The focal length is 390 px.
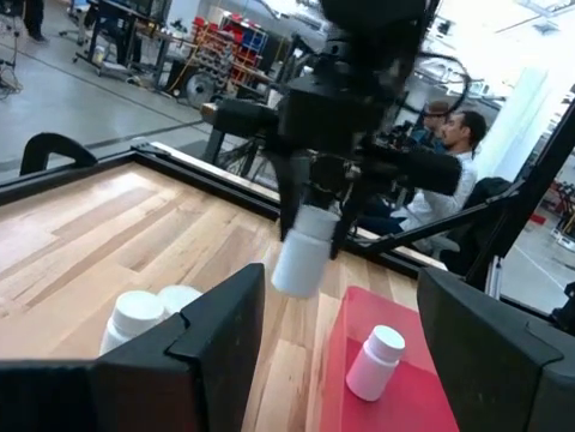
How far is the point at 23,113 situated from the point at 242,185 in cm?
318.5

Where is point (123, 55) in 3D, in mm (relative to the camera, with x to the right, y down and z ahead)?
(-1955, -1919, 4774)

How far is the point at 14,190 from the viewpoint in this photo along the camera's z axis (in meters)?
0.501

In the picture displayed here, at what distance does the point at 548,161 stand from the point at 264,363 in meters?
0.598

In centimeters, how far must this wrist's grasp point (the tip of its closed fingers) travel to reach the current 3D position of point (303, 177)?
20.7

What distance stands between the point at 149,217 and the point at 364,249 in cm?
41.2

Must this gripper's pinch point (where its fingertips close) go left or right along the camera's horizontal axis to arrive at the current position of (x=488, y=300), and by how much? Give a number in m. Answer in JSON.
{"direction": "right", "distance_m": 0.026}

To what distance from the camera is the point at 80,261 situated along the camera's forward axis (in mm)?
443

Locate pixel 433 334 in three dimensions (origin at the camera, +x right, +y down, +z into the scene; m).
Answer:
(0.036, 0.029, 0.093)

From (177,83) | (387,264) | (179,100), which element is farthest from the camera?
(179,100)

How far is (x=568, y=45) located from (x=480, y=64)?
0.864m

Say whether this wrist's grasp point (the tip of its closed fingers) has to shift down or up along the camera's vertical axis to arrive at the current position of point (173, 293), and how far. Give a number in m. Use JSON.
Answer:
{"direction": "down", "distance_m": 0.047}

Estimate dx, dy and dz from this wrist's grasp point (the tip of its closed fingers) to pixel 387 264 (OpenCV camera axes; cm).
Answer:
(18.8, 7.9, 67.4)

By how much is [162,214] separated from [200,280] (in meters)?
0.172

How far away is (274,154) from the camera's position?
0.295 m

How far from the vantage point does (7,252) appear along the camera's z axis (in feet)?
1.351

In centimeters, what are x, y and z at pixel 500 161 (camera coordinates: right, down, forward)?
(224.4, -57.5, 394.9)

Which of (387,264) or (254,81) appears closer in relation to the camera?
(387,264)

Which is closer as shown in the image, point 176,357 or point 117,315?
point 176,357

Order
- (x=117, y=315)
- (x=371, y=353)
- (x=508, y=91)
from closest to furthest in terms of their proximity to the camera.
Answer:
(x=117, y=315)
(x=371, y=353)
(x=508, y=91)

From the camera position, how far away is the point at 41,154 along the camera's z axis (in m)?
0.613

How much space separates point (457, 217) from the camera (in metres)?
0.735

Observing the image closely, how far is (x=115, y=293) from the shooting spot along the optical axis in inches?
16.38

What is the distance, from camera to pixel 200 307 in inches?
3.09

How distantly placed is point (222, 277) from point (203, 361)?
46.8cm

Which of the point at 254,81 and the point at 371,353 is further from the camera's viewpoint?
the point at 254,81

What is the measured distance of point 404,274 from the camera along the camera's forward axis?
783mm
